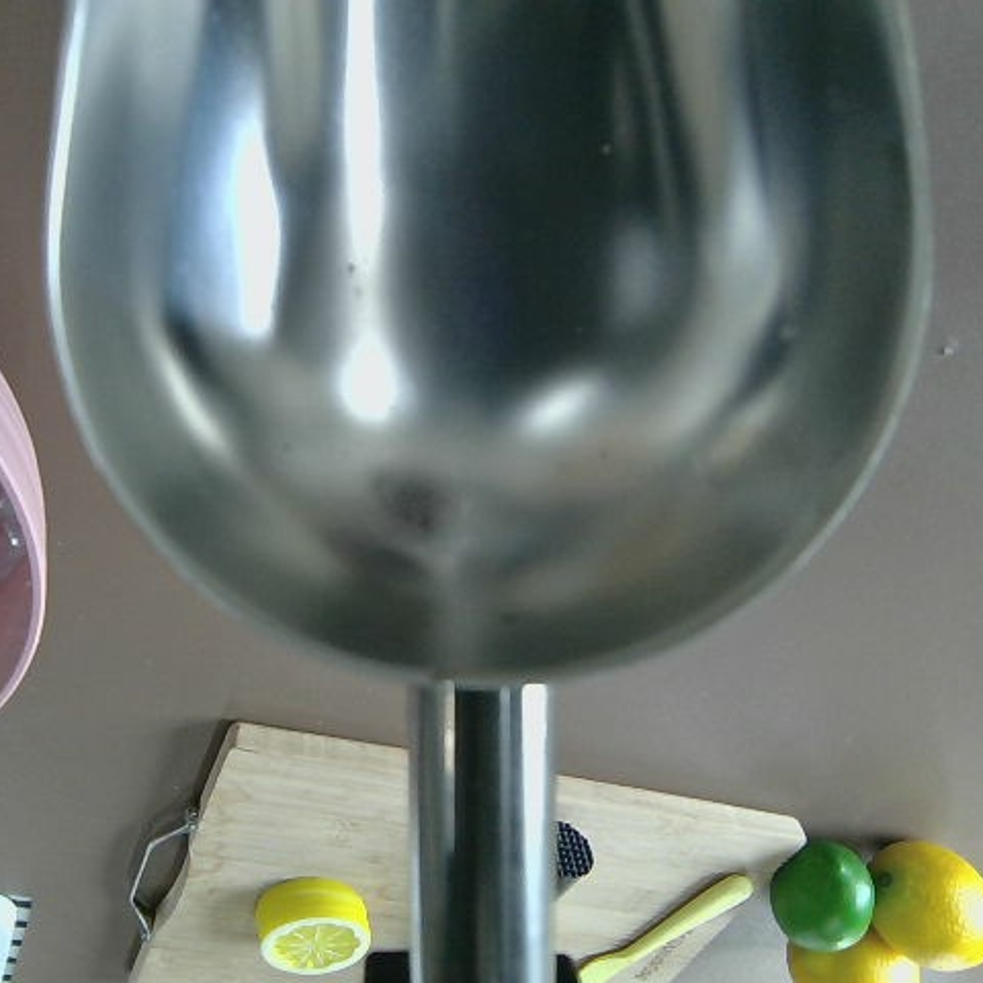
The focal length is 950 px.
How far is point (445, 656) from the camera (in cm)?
8.1
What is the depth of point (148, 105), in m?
0.10
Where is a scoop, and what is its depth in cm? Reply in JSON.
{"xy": [488, 328], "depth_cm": 10.6}
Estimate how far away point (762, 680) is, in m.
0.47
